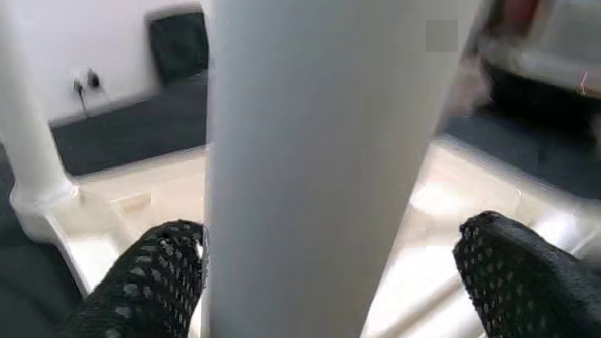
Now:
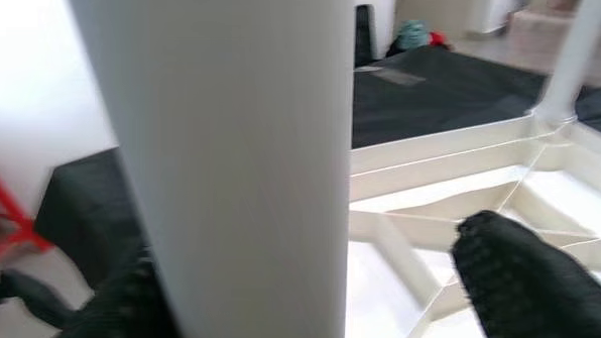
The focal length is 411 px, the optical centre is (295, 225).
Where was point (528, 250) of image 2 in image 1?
on the gripper
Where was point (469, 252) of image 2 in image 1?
on the gripper
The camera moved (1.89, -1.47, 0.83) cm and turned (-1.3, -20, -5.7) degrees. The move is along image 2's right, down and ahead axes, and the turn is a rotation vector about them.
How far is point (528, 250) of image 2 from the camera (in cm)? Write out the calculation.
In image 1: it moves with the camera, so can't triangulate
Depth ≈ 7.5 cm
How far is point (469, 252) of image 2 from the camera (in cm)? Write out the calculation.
In image 1: it moves with the camera, so can't triangulate
Depth ≈ 8.9 cm
